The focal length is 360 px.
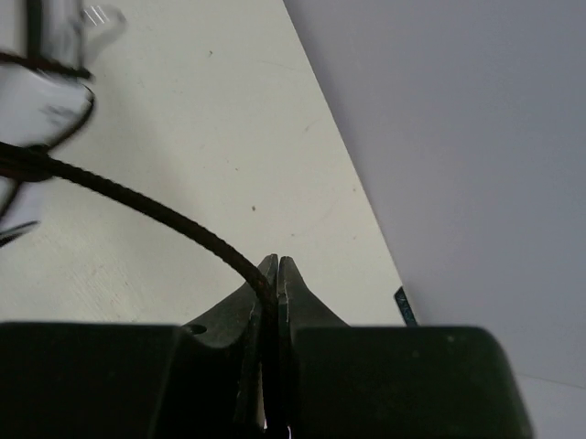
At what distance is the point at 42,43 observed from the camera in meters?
0.12

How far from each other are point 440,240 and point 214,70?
16.51 inches

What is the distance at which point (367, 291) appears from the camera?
604 millimetres

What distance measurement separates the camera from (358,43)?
0.50 meters

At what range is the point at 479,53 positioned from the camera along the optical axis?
41.1 centimetres

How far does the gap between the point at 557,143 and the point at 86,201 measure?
1.685ft

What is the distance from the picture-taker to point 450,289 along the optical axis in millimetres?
609

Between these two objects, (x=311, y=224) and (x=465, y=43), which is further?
(x=311, y=224)

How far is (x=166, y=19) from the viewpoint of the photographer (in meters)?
0.42

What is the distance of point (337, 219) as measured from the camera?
1.879 feet

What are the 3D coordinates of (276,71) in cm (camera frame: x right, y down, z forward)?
(-2.4, -22.3, 51.8)

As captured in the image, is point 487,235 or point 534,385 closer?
point 487,235

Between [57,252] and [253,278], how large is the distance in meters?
0.32

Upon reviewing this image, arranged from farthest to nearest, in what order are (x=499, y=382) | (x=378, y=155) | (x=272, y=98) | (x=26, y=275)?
1. (x=378, y=155)
2. (x=272, y=98)
3. (x=26, y=275)
4. (x=499, y=382)

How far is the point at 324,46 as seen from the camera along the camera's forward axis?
1.768 feet

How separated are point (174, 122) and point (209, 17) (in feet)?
0.50

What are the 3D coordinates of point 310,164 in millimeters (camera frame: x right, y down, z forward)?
(27, -93, 547)
